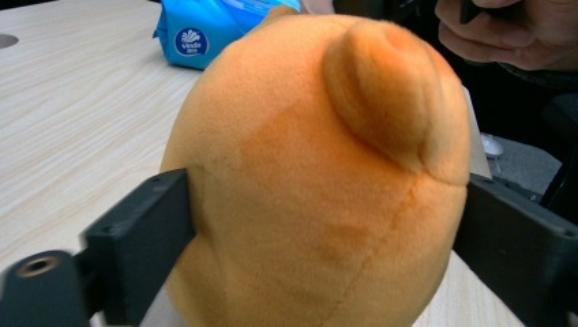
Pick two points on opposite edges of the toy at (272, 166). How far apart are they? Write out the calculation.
Physical size ≈ 8.7 cm
Edge pixels: (161, 166), (468, 166)
Size in pixels = 468 - 161 = 307 px
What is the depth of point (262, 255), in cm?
7.2
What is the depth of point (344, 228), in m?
0.067
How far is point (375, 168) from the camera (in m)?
0.067
